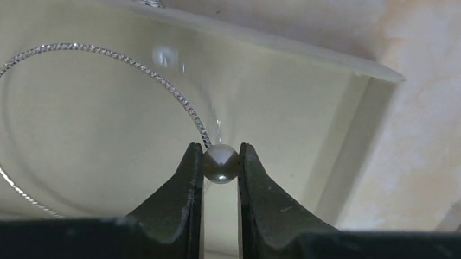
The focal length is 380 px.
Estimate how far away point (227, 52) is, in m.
0.179
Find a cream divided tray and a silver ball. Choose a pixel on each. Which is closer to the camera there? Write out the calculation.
Cream divided tray: pixel (93, 131), depth ≈ 19.0 cm
Silver ball: pixel (220, 157), depth ≈ 13.5 cm
Depths: 13.5 < 19.0
Answer: silver ball
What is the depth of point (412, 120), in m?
0.196
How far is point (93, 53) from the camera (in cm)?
17.7
